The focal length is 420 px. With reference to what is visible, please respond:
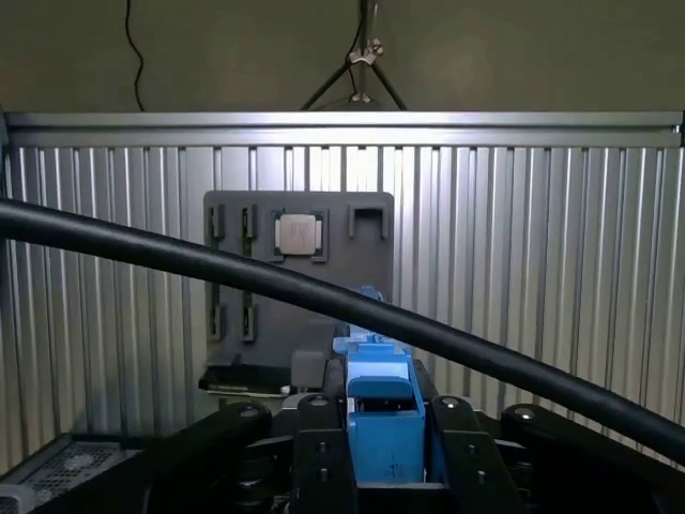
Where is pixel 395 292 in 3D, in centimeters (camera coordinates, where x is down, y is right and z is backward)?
(3.5, 5.9, -46.8)

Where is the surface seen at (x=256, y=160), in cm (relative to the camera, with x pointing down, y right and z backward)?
(-11.2, -9.4, -46.3)

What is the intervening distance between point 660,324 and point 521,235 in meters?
0.188

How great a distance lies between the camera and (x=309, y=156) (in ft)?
1.510

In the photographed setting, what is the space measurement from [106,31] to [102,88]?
175mm

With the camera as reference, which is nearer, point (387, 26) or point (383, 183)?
point (383, 183)

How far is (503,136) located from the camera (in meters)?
0.453

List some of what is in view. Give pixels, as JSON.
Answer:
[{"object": "black cable", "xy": [321, 296]}]

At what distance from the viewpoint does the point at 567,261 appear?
0.462m

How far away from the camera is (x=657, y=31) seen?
4.244 ft

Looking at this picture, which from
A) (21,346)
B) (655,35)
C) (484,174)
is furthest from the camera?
(655,35)

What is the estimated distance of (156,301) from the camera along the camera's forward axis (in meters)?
0.477

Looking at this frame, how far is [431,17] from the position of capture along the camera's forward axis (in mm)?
1301

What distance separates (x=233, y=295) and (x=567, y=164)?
0.392 meters

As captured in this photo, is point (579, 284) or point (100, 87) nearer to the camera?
point (579, 284)

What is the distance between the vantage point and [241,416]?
0.335 ft

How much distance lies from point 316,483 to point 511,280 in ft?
1.427

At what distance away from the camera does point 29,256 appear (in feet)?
1.567
